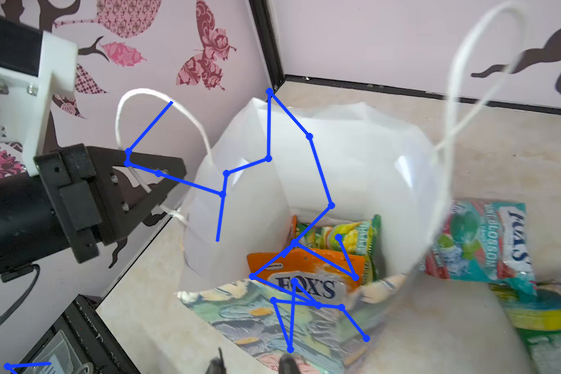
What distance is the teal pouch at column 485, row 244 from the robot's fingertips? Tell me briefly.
Around 391 mm to the teal pouch at column 485, row 244.
